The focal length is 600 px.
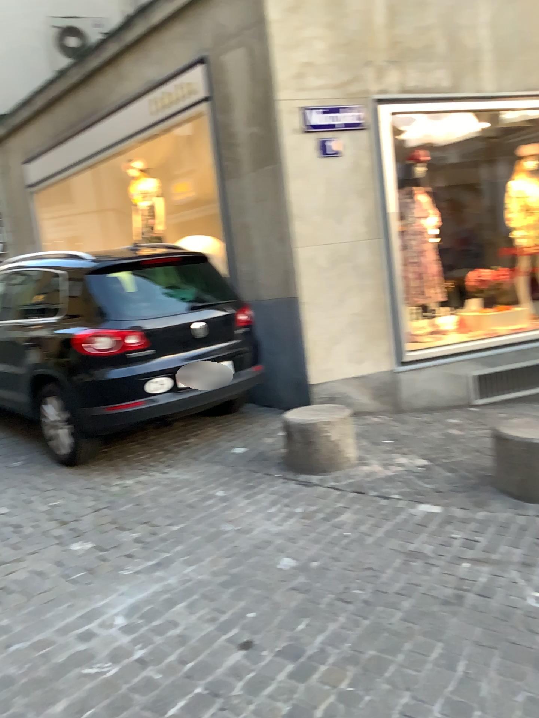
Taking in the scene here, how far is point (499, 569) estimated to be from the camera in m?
2.80

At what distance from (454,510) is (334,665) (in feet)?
5.02

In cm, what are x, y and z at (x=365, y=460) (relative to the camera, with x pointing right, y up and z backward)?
(71, -79, -436)

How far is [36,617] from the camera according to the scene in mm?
2570

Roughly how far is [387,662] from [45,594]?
1571mm

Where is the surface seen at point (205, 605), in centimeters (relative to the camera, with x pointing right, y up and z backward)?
(-28, -111, -261)

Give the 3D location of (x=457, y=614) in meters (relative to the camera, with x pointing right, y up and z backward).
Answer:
(0.78, -1.08, -2.46)

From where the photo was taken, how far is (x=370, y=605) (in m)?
2.55

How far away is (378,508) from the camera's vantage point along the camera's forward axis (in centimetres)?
355

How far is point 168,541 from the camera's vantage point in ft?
10.6

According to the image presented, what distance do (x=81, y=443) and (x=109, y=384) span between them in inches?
24.3

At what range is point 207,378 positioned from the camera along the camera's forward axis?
4680 millimetres

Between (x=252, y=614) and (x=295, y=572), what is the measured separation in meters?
0.39

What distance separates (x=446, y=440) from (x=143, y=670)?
123 inches

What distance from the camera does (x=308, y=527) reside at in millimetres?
3338

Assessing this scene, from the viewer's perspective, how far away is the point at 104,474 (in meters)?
4.39

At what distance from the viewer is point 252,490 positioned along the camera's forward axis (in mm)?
3902

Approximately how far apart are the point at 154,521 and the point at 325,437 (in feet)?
4.22
